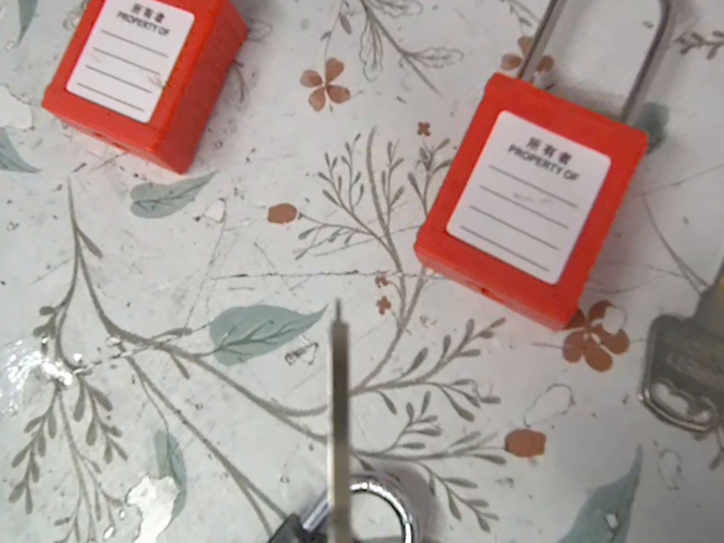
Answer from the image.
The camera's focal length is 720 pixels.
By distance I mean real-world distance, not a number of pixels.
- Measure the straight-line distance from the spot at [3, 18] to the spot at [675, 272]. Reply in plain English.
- distance from the spot at [3, 18] to the spot at [675, 272] is roughly 21 centimetres
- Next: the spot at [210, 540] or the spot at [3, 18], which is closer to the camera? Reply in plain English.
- Between the spot at [210, 540] and the spot at [3, 18], the one more in the foreground is the spot at [210, 540].
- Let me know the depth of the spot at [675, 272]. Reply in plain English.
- From the viewpoint of this photo, the spot at [675, 272] is 18 centimetres away.
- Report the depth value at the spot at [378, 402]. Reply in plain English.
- The spot at [378, 402] appears at a camera distance of 18 centimetres.
